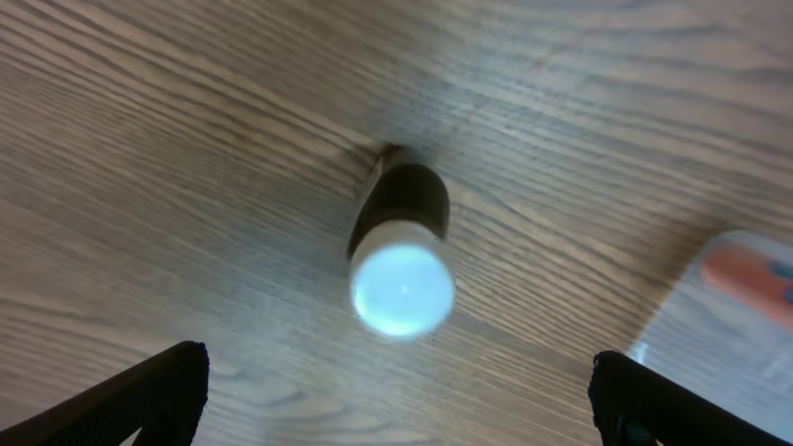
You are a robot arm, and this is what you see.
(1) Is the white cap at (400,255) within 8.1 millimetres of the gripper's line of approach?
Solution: no
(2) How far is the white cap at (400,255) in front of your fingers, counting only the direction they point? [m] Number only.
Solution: 0.020
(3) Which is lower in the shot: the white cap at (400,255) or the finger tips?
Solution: the finger tips
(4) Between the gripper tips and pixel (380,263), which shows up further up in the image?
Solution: pixel (380,263)
